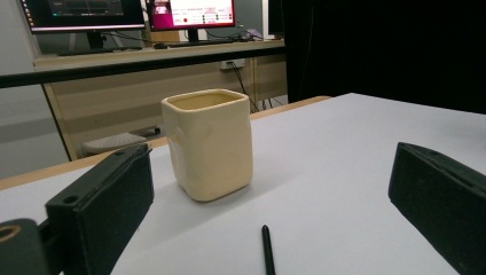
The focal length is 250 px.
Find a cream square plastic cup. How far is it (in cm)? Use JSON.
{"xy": [206, 115], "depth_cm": 24.1}
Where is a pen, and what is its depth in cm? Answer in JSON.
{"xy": [265, 232], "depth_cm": 22.9}
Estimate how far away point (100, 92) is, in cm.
126.7
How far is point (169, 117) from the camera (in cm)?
26.7
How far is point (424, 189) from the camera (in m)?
0.075
